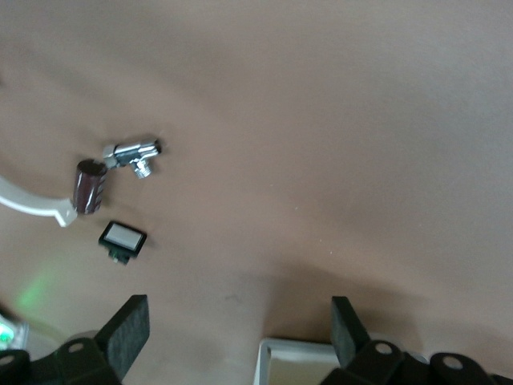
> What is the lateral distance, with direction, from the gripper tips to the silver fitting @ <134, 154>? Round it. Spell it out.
Five inches left.
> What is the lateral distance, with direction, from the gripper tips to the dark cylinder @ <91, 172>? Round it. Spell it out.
Seven inches left.
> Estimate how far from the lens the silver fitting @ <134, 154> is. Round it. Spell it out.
Thirteen inches.
